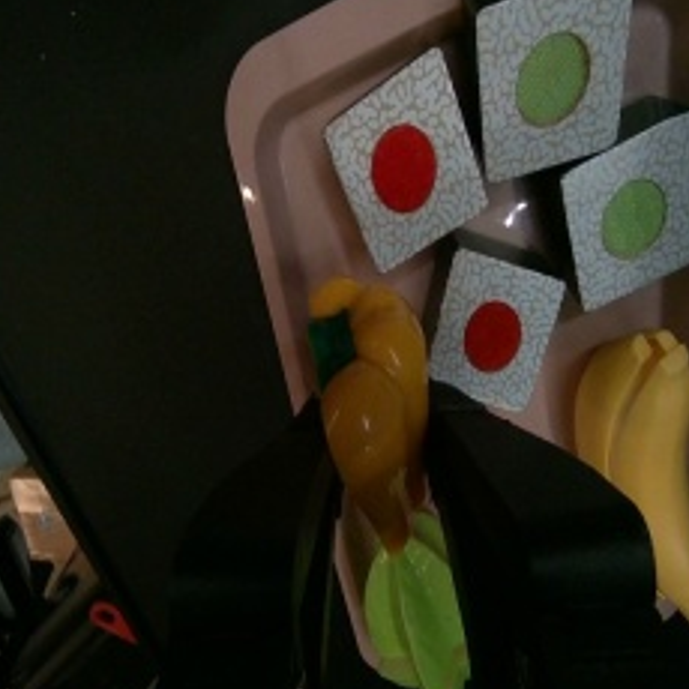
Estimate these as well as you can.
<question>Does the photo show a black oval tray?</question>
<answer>Nope</answer>
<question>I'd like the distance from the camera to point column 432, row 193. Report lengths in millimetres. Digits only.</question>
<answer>143</answer>
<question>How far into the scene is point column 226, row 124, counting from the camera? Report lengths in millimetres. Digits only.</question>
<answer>161</answer>
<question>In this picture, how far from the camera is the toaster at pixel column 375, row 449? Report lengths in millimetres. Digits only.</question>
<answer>Can't see any toaster</answer>
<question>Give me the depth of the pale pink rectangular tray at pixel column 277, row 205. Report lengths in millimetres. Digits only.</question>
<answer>163</answer>
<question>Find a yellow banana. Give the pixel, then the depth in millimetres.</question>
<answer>column 660, row 459, 149 millimeters</answer>
